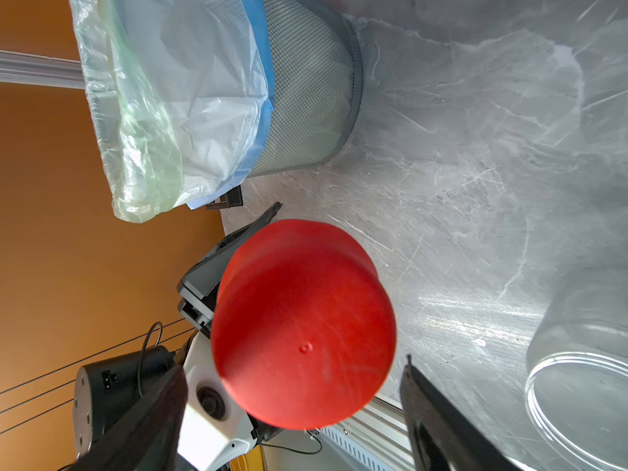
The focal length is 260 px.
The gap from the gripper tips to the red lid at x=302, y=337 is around 0.021 m.
